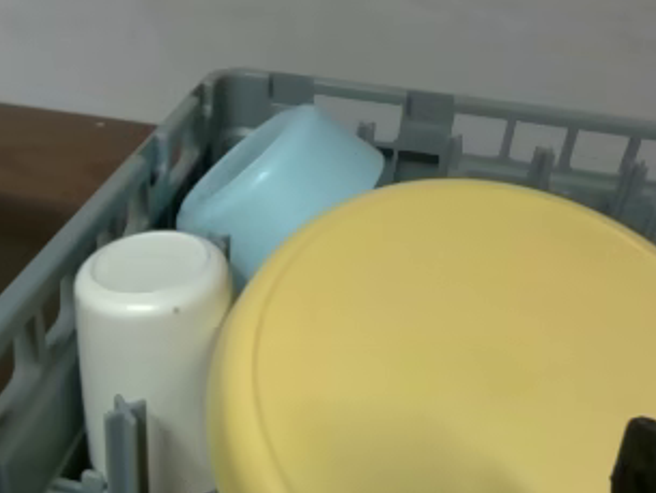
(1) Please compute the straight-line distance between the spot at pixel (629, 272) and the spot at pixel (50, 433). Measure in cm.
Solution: 22.0 cm
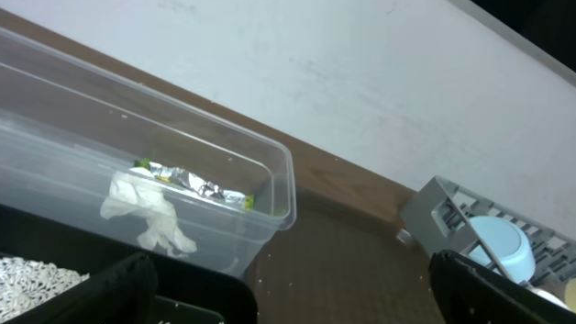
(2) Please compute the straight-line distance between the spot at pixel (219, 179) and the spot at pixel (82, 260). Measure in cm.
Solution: 16.6 cm
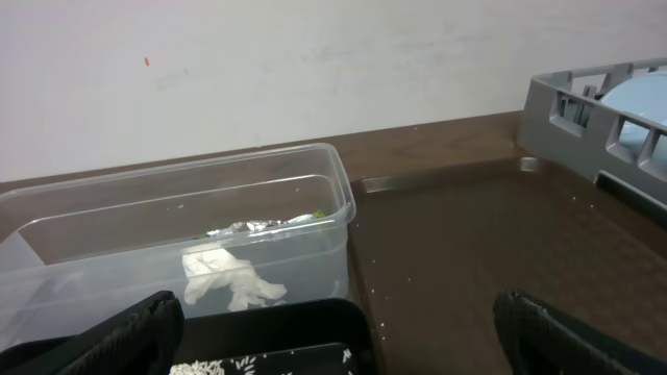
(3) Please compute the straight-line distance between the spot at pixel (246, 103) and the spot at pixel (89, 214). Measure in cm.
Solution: 30.3 cm
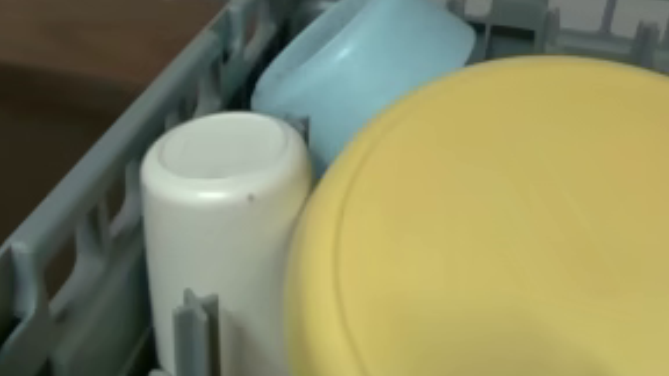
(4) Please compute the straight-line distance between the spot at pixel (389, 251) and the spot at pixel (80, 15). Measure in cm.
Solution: 45.2 cm
